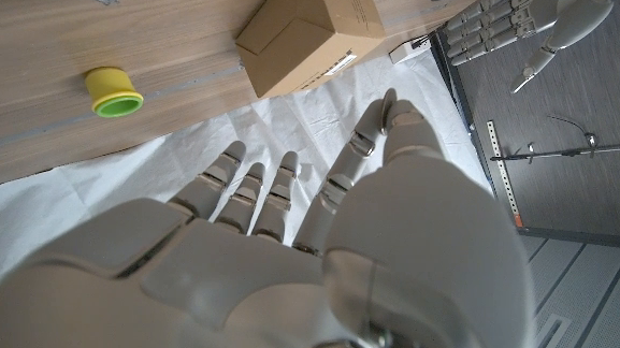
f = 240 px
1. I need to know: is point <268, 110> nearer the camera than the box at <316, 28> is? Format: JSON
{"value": false}
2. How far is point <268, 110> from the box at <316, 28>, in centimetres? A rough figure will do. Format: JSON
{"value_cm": 48}
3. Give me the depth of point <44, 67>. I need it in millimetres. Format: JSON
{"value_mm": 229}
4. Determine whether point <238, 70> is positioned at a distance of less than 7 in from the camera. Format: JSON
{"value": false}
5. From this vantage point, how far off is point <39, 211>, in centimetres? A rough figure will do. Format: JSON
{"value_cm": 47}
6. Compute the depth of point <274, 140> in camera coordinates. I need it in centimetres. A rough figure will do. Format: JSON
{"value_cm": 74}
